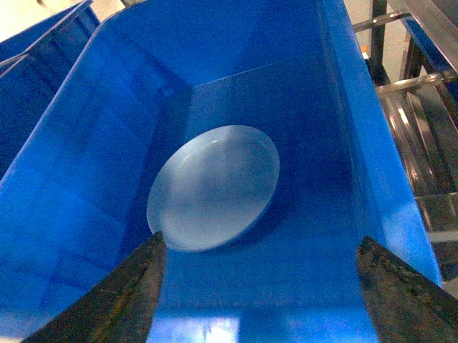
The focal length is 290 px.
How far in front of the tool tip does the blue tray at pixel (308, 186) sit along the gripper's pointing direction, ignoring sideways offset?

0.209 m

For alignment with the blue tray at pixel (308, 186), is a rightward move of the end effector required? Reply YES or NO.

YES

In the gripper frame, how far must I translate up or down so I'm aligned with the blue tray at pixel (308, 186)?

0.104 m down

